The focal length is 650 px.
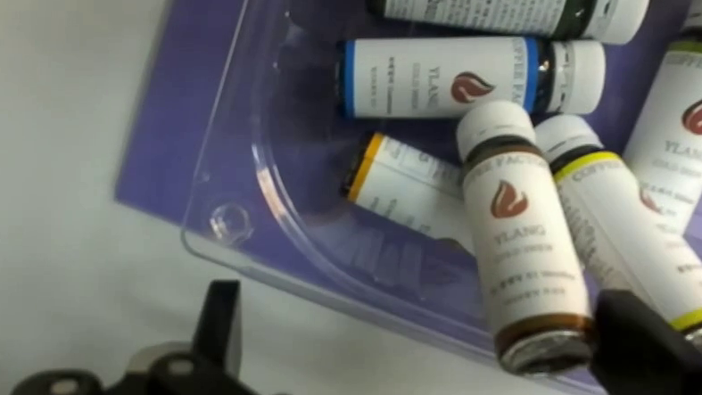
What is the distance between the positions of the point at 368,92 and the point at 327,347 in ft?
0.311

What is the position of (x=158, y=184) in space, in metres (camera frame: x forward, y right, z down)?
(0.234, -0.070, -0.005)

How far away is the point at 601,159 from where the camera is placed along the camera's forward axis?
0.624 ft

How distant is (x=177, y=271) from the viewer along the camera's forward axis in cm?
23.8

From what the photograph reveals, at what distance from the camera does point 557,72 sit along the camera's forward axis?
19.8cm

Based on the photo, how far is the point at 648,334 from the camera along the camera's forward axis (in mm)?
139

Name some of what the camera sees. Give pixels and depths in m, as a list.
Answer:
- brown-banded bottle (525, 241): 0.168 m
- yellow-banded bottle (668, 268): 0.167 m

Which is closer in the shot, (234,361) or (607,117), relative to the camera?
(234,361)

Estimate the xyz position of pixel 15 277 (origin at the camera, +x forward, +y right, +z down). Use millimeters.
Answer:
(244, -131, 31)

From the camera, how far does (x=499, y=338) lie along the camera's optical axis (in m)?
0.160

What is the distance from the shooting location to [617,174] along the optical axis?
18.7cm

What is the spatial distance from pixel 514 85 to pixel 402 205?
4.8 centimetres

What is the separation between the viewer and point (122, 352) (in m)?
0.244

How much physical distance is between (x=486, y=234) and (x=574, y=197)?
0.100 feet

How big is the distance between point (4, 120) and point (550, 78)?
0.191 metres

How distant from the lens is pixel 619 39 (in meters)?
0.203

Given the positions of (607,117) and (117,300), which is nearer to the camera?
(607,117)
